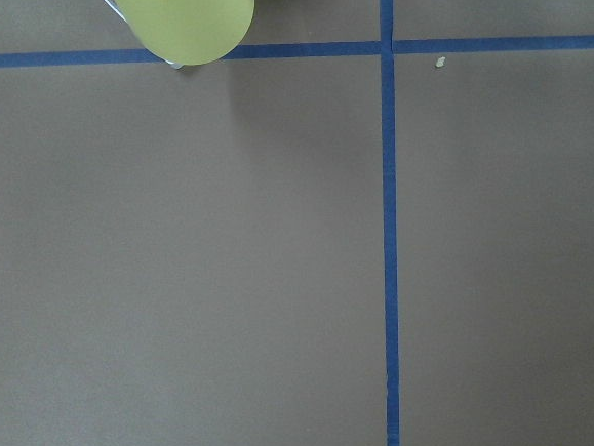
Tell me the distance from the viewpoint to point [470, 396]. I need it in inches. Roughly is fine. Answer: Depth: 15in.
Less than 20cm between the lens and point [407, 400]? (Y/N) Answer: N
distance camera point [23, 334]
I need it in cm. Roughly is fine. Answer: 37cm, roughly.
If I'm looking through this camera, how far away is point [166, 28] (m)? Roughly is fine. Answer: It's about 0.24m away.
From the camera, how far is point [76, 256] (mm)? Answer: It's roughly 369mm from the lens.
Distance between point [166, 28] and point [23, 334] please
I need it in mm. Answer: Somewhere around 274mm.
